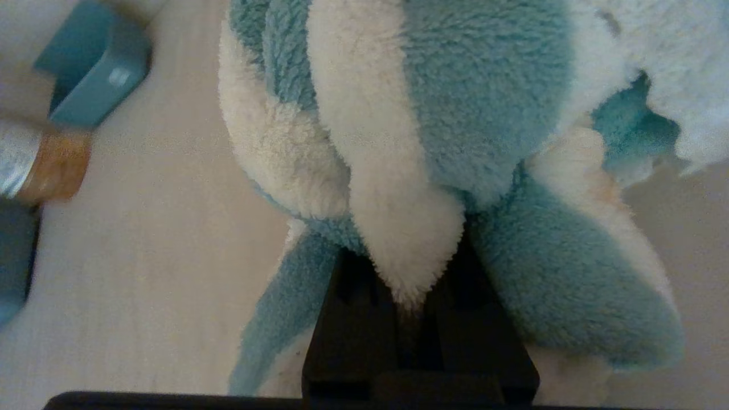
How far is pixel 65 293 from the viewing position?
15.06 inches

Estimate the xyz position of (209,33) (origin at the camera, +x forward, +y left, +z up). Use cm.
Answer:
(33.6, 14.3, 16.2)

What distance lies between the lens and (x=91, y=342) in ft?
1.080

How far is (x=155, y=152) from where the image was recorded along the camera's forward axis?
0.339 metres

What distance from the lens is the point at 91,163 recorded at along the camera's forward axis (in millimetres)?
418

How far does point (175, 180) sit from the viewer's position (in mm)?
310

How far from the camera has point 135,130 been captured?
1.221 feet

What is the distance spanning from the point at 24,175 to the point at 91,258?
14.3 centimetres

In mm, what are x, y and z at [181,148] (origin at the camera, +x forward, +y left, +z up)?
(315, 157, 53)

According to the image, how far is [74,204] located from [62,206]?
0.038 meters

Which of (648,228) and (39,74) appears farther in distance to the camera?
(39,74)

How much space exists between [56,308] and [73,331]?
5.6 centimetres

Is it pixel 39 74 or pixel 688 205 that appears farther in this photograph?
pixel 39 74

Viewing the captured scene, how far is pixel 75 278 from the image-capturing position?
37.7 centimetres

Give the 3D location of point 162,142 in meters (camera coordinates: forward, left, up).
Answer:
(0.336, 0.186, 0.062)

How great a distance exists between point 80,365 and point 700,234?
44.5cm

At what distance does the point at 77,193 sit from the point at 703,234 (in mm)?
538

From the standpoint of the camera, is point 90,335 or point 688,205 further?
point 90,335

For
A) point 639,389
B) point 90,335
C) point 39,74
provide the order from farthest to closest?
1. point 39,74
2. point 90,335
3. point 639,389

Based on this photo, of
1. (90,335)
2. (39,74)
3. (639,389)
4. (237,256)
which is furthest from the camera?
(39,74)

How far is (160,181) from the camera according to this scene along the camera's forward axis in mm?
322

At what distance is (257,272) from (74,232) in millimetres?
304

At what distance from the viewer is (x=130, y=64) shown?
0.378 metres
